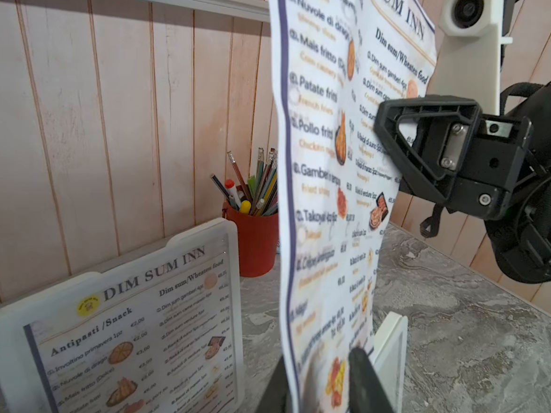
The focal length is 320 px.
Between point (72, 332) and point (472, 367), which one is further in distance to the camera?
point (472, 367)

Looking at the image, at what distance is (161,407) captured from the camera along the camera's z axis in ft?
0.979

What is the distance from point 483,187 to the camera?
0.584ft

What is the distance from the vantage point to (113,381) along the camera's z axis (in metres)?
0.259

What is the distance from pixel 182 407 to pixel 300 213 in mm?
296

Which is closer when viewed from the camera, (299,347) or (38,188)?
(299,347)

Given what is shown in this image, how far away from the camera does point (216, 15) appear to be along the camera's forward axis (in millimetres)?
518

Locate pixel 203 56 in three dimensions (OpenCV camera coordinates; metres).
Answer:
(-0.116, -0.234, 0.535)

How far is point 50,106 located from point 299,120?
17.74 inches

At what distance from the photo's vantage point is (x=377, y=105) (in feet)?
0.518

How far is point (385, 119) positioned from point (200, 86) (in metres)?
0.459

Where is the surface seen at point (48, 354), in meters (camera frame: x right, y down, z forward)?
(-0.134, 0.083, 0.221)

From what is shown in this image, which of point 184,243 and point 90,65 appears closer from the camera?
point 184,243

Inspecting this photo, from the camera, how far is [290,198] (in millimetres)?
87

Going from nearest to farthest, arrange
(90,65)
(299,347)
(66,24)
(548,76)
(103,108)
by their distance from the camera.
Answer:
1. (299,347)
2. (66,24)
3. (90,65)
4. (103,108)
5. (548,76)

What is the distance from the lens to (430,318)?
51.2 centimetres

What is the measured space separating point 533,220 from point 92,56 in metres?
0.517

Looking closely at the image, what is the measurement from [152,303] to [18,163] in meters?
0.302

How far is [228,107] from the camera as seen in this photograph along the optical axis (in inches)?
24.02

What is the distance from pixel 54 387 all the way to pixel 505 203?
30.3 cm

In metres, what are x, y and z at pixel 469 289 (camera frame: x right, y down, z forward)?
(0.381, 0.153, 0.583)

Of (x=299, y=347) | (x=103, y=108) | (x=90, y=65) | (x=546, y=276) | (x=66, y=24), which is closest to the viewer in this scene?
(x=299, y=347)

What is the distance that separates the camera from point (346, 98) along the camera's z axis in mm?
122
